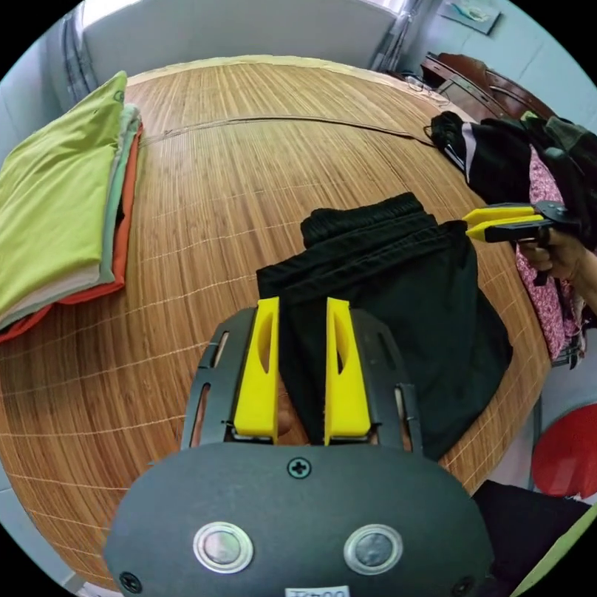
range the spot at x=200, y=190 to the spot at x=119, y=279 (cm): 15.2
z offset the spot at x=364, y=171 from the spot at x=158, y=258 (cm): 10.9
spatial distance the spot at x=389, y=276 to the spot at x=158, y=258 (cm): 28.2
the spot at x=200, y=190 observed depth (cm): 24.1
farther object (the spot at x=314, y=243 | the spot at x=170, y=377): spot at x=314, y=243
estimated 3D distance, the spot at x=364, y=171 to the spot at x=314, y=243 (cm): 19.7
